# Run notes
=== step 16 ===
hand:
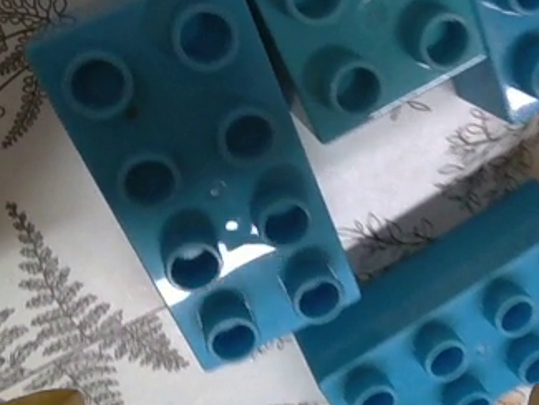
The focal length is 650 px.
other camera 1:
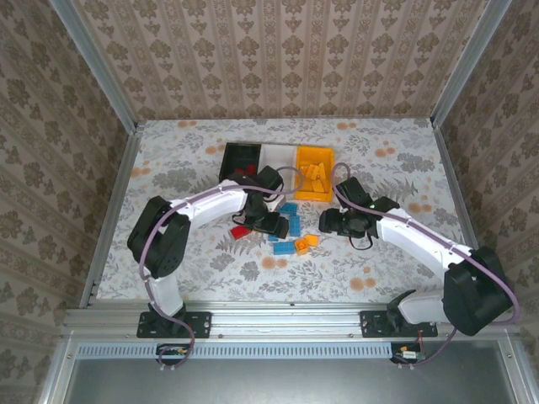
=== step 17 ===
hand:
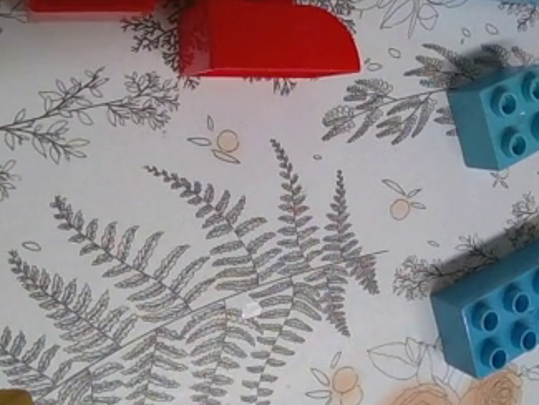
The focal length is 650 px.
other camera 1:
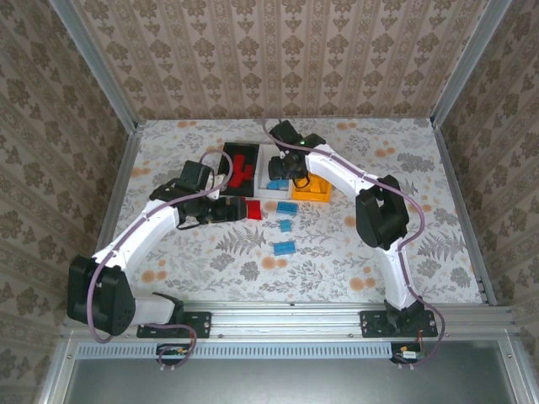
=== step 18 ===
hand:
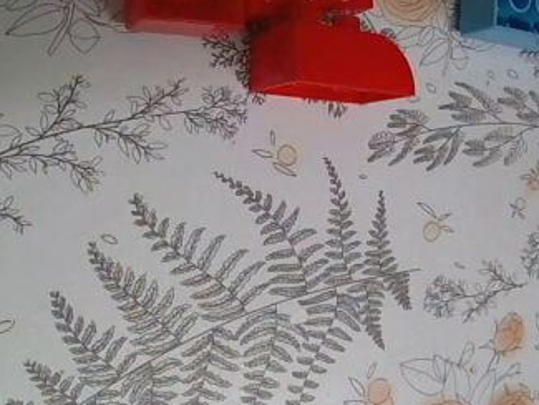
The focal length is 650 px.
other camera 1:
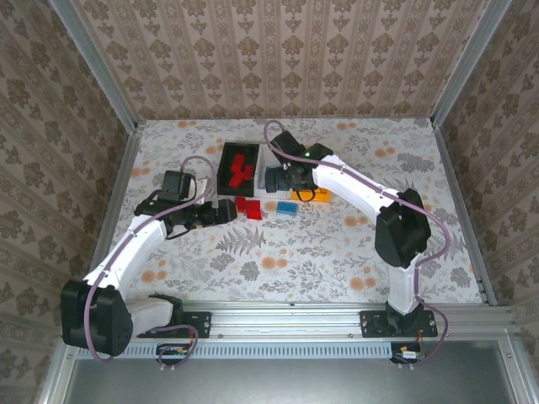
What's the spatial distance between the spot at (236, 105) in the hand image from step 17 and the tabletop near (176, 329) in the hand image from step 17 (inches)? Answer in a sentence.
The actual distance between the spot at (236, 105) in the hand image from step 17 and the tabletop near (176, 329) in the hand image from step 17 is close to 3.0 in.
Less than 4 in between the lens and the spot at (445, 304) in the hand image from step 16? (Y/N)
N
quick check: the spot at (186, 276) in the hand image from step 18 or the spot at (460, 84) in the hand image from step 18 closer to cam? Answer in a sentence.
Looking at the spot at (186, 276) in the hand image from step 18 and the spot at (460, 84) in the hand image from step 18, what sits nearer the lens is the spot at (186, 276) in the hand image from step 18.
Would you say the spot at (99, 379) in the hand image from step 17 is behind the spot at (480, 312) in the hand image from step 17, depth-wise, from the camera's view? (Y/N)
N
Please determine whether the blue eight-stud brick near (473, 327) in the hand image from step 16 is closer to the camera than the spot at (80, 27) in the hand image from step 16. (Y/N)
N
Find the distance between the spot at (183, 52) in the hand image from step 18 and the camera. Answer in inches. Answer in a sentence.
Judging by eye, the spot at (183, 52) in the hand image from step 18 is 8.3 in from the camera.
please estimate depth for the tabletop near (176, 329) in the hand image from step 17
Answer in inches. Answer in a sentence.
The tabletop near (176, 329) in the hand image from step 17 has a depth from the camera of 8.4 in.
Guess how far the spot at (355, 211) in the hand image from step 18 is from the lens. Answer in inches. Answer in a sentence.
Measured from the camera, the spot at (355, 211) in the hand image from step 18 is 9.6 in away.
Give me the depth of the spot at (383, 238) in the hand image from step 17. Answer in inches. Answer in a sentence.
The scene depth at the spot at (383, 238) in the hand image from step 17 is 9.5 in.
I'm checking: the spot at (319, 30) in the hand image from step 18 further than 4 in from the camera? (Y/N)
Y
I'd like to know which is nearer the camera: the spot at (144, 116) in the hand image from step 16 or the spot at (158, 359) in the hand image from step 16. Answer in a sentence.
Between the spot at (144, 116) in the hand image from step 16 and the spot at (158, 359) in the hand image from step 16, the one more in the foreground is the spot at (144, 116) in the hand image from step 16.
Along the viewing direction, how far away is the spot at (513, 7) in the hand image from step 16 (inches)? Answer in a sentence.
The spot at (513, 7) in the hand image from step 16 has a depth from the camera of 3.8 in.
